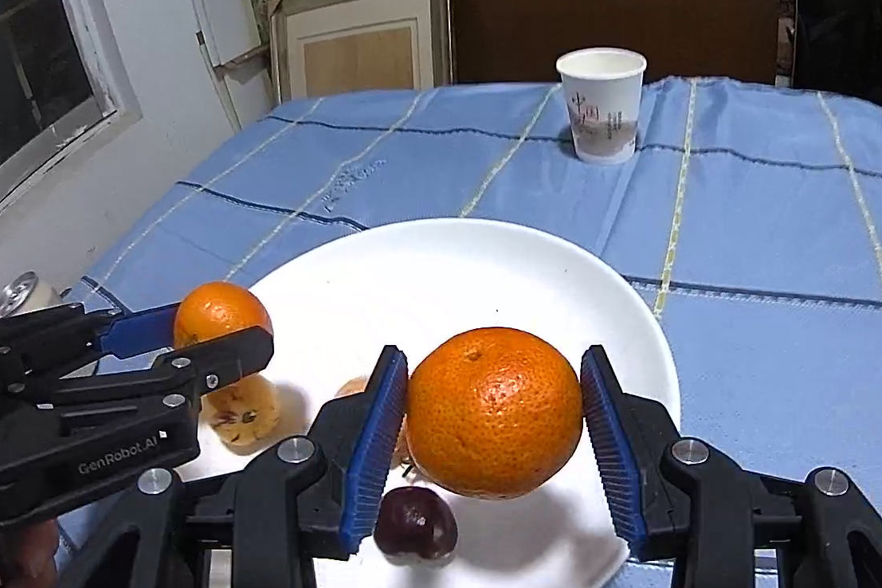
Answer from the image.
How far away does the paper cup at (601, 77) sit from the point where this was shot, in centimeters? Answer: It's 35.2 cm away.
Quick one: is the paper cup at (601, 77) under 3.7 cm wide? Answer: no
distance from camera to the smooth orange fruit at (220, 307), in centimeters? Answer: The smooth orange fruit at (220, 307) sits about 17.9 cm away.
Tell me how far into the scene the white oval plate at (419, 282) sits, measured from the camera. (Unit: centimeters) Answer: Maybe 30.0 cm.
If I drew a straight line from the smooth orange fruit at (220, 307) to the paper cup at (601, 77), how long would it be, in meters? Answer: 0.299 m or so.
